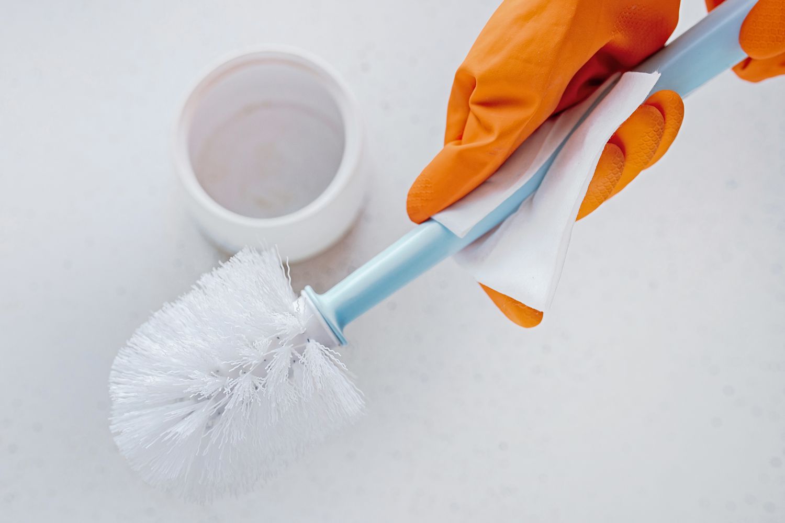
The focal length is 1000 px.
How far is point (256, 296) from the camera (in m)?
0.429
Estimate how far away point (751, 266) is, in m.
0.548
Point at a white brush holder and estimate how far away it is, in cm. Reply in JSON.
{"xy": [271, 153], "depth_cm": 52.9}
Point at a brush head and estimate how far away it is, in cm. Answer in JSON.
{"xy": [227, 383], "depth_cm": 42.0}
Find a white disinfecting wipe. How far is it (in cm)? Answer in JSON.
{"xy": [551, 204], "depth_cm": 42.8}
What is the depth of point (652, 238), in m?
0.548
